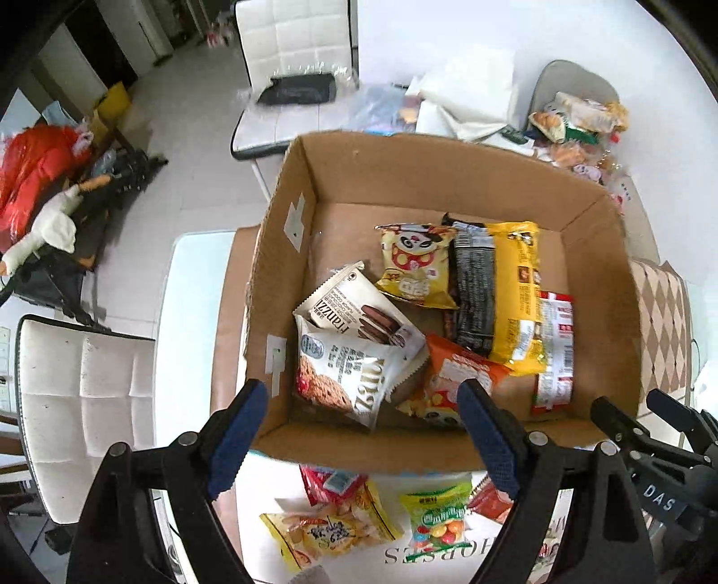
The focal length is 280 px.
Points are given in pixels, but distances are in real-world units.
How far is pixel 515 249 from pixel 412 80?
76.8 cm

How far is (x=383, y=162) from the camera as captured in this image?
9.15 inches

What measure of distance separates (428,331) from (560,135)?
800 millimetres

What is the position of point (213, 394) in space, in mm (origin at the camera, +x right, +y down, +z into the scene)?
(-166, 100, 266)

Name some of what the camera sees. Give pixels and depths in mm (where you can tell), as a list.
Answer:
- Franzzi pack [354, 306]: 245 mm
- yellow-and-black bag [498, 288]: 241 mm
- cardboard box [448, 180]: 244 mm
- bench [448, 557]
- pale chip bag [327, 535]: 203 mm

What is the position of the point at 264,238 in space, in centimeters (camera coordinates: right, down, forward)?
(-7.0, -4.8, 18.6)

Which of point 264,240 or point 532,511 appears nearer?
point 532,511

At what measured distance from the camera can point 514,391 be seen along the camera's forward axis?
0.252m

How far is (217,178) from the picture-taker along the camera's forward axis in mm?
1193

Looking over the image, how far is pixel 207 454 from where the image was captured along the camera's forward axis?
0.063 metres

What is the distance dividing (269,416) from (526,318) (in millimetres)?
246

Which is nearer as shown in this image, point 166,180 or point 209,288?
point 209,288

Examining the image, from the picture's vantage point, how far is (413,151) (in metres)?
0.214

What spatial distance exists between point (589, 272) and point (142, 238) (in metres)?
1.752

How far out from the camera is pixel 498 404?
0.250m

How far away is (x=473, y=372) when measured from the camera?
20.9cm

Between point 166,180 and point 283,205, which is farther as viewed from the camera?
point 166,180

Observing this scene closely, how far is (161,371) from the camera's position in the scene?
0.896 feet
